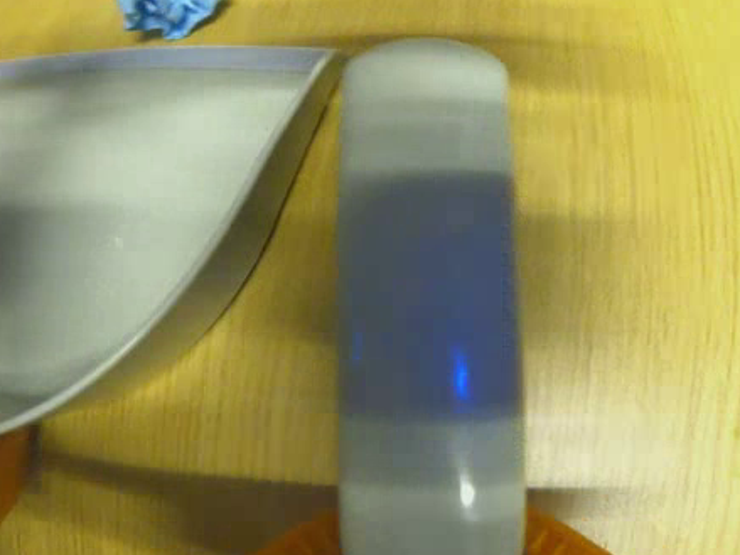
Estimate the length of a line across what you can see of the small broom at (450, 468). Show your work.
Real span ≈ 3.5 cm
Opposite edges: (340, 470), (522, 468)
Span in pixels = √((522 - 340)² + (470 - 468)²) = 182 px
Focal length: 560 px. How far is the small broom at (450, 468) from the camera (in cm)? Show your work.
Depth = focal length · real span / span in pixels = 560 · 3.5 / 182 = 10.8 cm
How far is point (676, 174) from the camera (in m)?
0.15
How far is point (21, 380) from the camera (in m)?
0.17
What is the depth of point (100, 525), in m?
0.16
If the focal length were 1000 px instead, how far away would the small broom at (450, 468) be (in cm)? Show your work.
Depth = focal length · real span / span in pixels = 1000 · 3.5 / 182 = 19.2 cm
